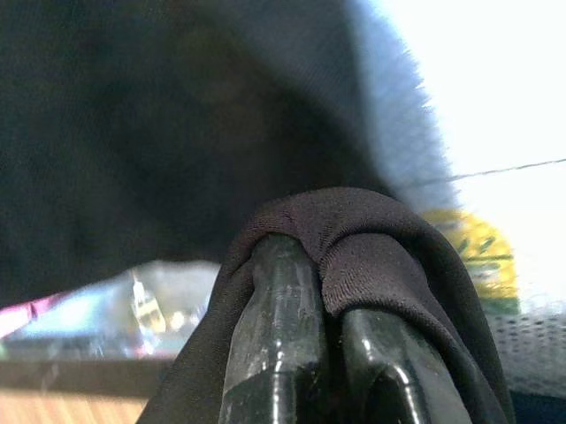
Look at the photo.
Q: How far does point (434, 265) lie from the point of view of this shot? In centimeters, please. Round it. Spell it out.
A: nine centimetres
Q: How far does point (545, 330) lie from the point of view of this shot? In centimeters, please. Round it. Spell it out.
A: twenty-five centimetres
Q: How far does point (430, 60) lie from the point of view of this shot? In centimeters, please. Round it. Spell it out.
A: twenty-two centimetres
